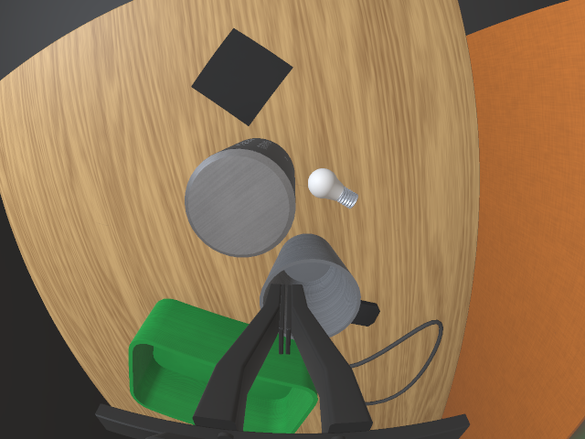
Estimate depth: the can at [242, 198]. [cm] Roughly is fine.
About 18 cm.
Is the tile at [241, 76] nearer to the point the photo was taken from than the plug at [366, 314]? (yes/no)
yes
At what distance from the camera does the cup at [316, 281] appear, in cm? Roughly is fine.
The depth is 32 cm.
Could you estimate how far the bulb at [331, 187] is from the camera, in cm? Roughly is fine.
Approximately 27 cm.
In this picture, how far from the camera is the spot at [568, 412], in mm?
Looks like 345 mm.
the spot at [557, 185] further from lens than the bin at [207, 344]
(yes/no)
yes
